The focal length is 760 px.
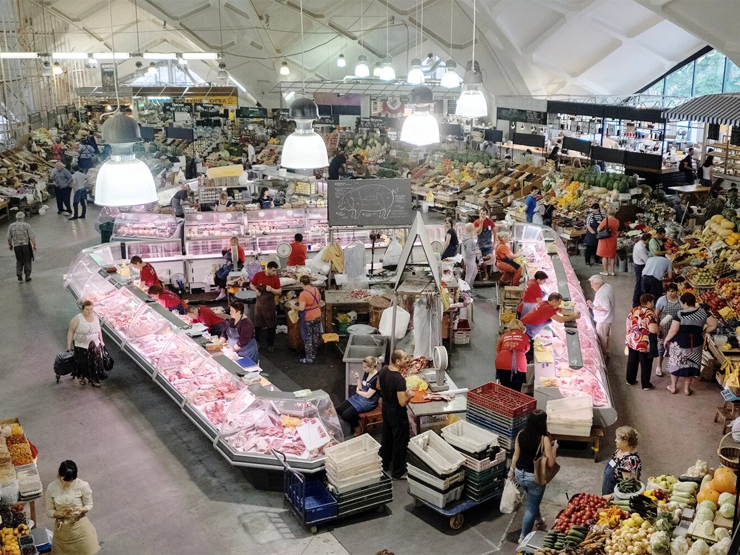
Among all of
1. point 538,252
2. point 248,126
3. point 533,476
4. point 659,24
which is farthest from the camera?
point 248,126

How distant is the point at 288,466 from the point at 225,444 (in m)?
0.76

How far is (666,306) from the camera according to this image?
30.1 feet

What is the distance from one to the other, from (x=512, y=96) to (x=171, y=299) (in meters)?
15.6

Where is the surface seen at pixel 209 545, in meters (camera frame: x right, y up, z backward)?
(-1.31, -2.19, -6.25)

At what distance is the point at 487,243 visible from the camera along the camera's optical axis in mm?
13793

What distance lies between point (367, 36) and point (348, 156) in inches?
278

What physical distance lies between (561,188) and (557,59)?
454 cm

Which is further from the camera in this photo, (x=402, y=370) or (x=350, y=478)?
(x=402, y=370)

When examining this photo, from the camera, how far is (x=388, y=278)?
1149cm

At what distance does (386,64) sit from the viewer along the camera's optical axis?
14.7m

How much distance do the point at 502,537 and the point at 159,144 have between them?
2398 cm

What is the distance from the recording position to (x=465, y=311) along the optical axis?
11.1 m

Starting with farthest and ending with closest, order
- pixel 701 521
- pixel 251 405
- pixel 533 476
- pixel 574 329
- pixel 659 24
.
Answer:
pixel 659 24
pixel 574 329
pixel 251 405
pixel 533 476
pixel 701 521

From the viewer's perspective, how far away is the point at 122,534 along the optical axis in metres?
6.38

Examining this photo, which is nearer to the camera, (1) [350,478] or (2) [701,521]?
(2) [701,521]

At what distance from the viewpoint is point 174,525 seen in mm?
6522

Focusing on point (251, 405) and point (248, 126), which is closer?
point (251, 405)

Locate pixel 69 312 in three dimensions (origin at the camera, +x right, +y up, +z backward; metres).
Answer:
(-4.72, -0.54, -11.97)

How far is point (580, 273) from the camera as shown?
572 inches

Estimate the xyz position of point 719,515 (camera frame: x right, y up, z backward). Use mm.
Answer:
(2277, -1553, -4989)

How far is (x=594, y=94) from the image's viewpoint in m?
21.5

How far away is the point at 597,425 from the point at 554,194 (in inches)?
436
